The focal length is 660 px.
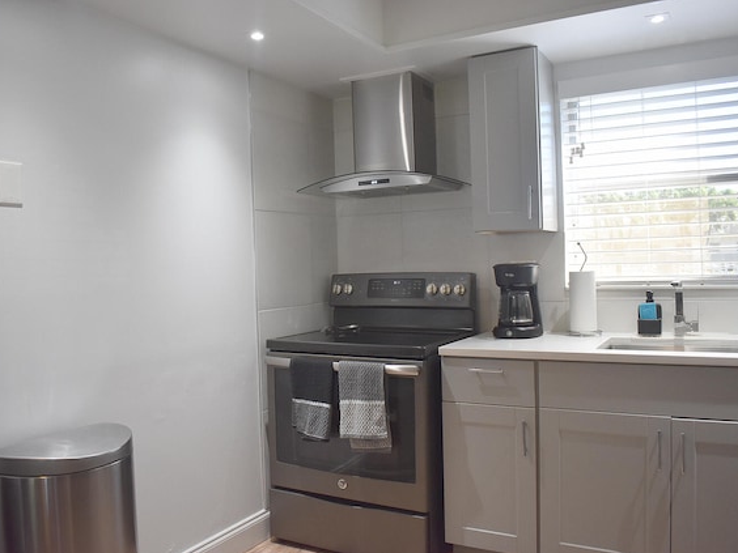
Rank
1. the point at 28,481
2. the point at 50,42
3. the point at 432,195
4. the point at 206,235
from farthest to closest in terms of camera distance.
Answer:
the point at 432,195, the point at 206,235, the point at 50,42, the point at 28,481

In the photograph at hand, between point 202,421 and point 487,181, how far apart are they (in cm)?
157

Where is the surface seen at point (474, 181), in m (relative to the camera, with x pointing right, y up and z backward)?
(0.46, 0.42, -2.92)

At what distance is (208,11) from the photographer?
2.25 metres

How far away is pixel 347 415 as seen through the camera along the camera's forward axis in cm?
262

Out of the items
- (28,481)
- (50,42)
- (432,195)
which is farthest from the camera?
(432,195)

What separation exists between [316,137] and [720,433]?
2248 millimetres

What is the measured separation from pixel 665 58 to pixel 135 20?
2.15m

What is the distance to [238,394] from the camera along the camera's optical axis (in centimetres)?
285

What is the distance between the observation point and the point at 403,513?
2.66 metres

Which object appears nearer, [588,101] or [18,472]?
[18,472]

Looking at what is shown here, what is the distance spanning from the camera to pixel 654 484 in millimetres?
2294

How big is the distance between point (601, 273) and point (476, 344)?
0.78 metres

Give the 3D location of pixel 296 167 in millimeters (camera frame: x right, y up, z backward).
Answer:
(-359, 536, -3254)

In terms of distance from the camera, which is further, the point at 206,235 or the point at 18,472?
the point at 206,235

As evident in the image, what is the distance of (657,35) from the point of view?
8.79 feet

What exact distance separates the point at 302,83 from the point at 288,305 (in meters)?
1.08

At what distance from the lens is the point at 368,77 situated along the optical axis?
3130mm

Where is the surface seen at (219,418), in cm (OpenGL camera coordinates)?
(-62, -59, -273)

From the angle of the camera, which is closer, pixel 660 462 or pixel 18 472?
pixel 18 472

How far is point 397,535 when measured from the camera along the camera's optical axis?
8.74ft

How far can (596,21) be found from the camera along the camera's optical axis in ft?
8.11

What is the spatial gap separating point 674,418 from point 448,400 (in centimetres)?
80
